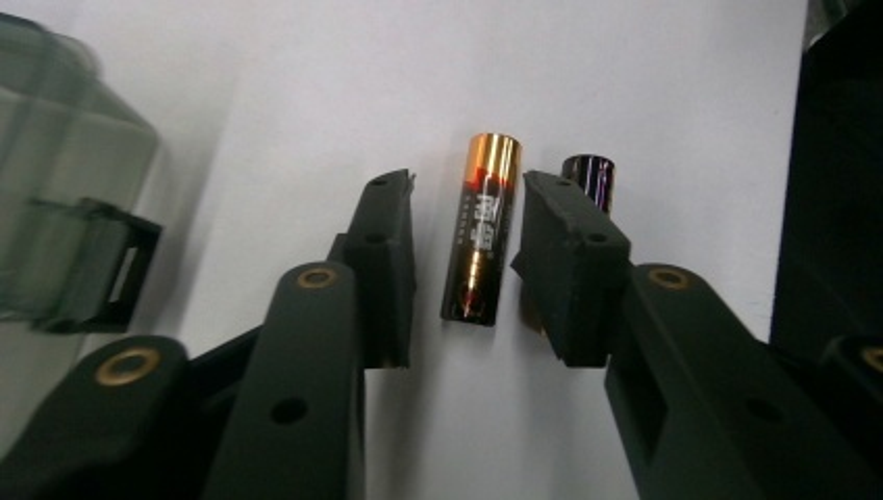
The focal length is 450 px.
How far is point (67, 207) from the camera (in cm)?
8.5
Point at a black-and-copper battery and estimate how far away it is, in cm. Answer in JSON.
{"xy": [480, 228], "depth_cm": 11.3}
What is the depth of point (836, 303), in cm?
16.2
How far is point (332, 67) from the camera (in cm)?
12.9
